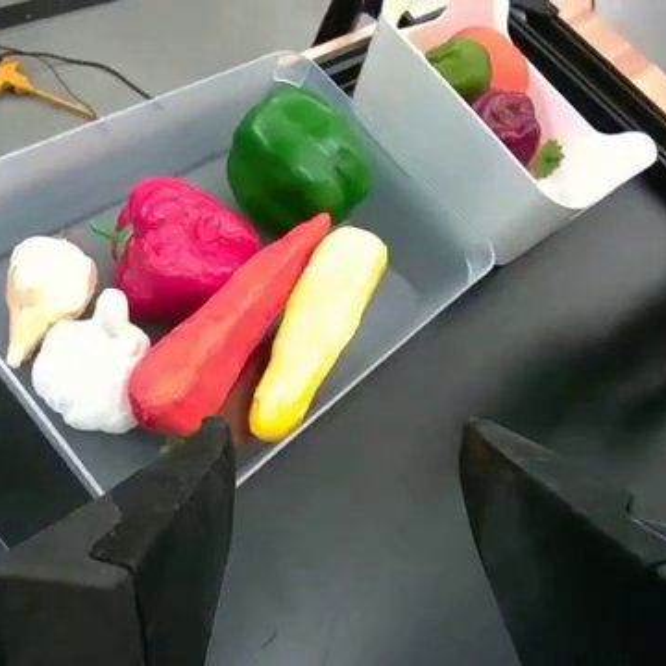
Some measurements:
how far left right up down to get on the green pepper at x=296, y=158 Jog 1.0 cm to the left and 3.6 cm up.
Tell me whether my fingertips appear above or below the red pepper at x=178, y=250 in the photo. In the photo, the fingertips are below the red pepper at x=178, y=250.
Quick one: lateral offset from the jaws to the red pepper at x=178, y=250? My estimate is 6.8 cm to the left.
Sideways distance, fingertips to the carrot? Close to 3.9 cm to the left.
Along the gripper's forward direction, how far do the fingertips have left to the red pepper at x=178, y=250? About 19.1 cm, forward only.
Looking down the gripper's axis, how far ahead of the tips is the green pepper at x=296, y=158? About 25.2 cm, forward only.
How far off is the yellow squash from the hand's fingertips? Roughly 18.0 cm.
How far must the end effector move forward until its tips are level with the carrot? 16.8 cm along the approach axis.
